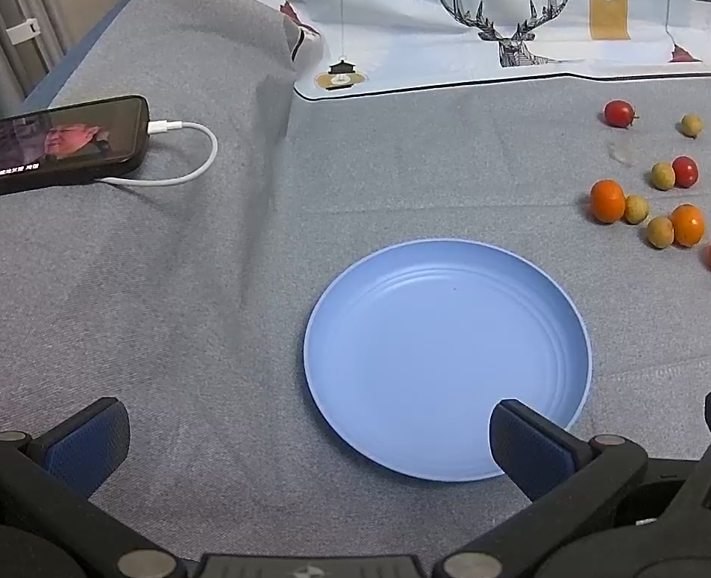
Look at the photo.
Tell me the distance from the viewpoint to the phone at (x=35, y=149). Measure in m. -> 0.306 m.
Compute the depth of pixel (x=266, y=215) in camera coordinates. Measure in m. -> 0.467 m.
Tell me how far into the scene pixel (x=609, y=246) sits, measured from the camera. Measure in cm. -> 45.4 cm.
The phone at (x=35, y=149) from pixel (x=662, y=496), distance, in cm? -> 36.4 cm.
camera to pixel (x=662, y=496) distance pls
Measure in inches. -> 3.3 in.
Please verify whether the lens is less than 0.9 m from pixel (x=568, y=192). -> Yep.
